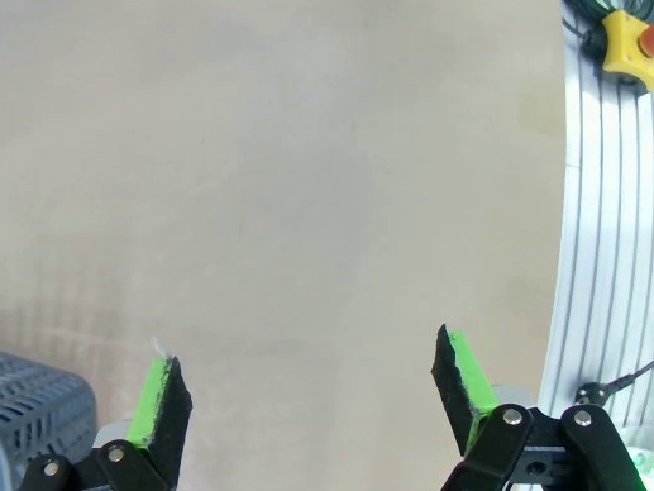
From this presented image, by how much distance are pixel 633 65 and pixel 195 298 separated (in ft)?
1.64

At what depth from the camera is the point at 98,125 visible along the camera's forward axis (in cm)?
28.4

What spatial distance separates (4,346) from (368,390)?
0.27 meters

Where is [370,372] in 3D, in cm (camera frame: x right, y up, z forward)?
(2.8, -8.2, 28.8)

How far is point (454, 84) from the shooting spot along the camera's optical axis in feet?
0.98

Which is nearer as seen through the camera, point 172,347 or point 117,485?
point 117,485

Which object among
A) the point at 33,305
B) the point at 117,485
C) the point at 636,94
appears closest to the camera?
the point at 117,485

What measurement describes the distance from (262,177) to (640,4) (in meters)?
0.56

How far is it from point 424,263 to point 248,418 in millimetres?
152

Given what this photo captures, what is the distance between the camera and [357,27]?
29.6 cm

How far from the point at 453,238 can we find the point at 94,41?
0.964ft

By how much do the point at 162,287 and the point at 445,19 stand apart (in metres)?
0.27

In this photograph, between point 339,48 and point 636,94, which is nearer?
point 339,48

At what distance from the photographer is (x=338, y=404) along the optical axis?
28.6cm

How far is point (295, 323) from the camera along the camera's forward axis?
0.29m

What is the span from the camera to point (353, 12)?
29.7 cm

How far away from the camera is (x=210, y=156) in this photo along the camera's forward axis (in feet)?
0.94

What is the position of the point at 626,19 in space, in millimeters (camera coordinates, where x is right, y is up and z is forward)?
(347, 259, 404)

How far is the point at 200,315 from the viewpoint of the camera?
28.4cm

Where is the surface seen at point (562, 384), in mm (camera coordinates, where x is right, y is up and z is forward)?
(258, -152, 443)

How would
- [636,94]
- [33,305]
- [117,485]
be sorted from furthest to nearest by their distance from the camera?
[636,94] → [33,305] → [117,485]

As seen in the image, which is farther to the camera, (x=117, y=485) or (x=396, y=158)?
(x=396, y=158)

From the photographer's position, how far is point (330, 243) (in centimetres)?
29.0
